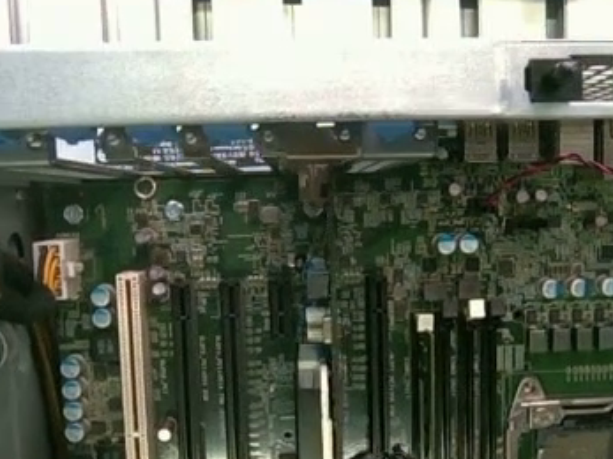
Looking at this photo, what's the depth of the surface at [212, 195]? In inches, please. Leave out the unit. 11.7
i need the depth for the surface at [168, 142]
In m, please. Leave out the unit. 0.185
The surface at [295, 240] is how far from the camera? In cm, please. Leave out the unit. 29.8
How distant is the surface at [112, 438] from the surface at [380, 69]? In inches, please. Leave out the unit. 8.7
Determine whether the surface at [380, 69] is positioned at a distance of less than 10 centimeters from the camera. no
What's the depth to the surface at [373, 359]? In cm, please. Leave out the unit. 29.3
